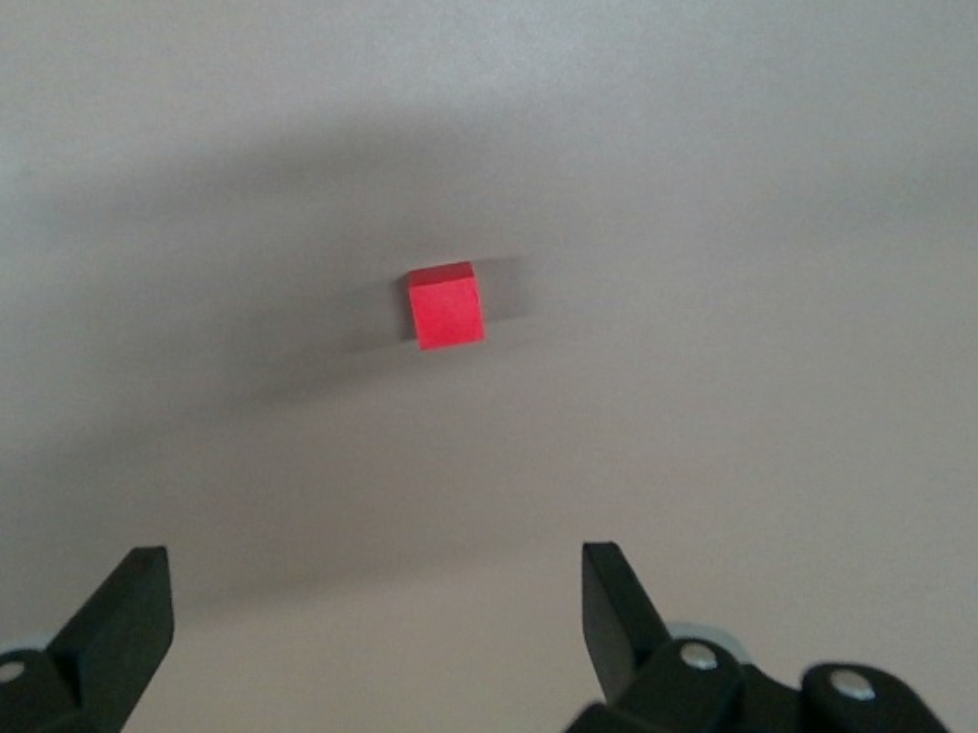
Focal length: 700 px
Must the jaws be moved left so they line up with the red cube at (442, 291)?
no
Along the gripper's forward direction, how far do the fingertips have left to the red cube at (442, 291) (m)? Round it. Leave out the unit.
0.20
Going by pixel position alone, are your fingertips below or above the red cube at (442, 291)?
below
